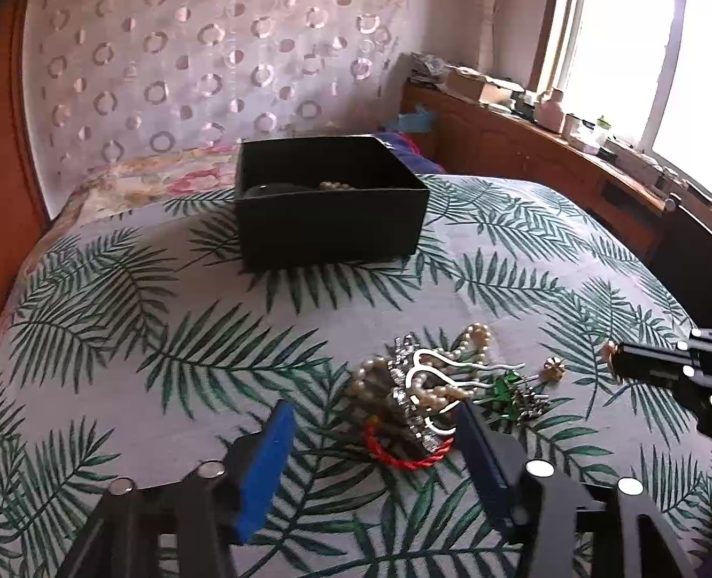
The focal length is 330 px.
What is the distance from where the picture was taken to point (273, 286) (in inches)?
8.29

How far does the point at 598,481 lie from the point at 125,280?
337 millimetres

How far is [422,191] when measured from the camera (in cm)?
20.9

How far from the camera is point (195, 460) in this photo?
0.121 meters

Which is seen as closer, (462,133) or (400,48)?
(462,133)

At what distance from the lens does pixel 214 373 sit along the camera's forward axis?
6.20 inches

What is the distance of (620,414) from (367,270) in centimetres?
20.4

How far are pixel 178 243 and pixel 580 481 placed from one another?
32.0cm

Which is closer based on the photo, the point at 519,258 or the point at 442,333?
the point at 442,333

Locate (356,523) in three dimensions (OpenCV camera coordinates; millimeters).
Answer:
(-1, 94, 109)

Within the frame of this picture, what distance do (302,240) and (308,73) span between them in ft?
6.576

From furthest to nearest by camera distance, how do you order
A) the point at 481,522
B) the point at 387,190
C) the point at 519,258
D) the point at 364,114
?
the point at 364,114, the point at 519,258, the point at 387,190, the point at 481,522

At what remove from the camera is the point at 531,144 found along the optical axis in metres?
1.256

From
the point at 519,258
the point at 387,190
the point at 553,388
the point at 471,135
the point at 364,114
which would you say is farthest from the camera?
the point at 364,114

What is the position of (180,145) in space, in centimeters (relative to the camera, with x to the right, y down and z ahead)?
(-107.1, -89.7, 167.0)

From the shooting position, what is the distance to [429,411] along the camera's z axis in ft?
0.433

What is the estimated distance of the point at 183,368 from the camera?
15.7cm

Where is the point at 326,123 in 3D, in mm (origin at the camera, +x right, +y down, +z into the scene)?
(-205, -1090, 1964)

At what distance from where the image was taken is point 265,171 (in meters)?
0.283

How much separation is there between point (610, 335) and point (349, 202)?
0.225m

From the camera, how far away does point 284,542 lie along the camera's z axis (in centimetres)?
10.0

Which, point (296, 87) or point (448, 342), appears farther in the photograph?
point (296, 87)

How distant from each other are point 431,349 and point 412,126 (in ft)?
6.146
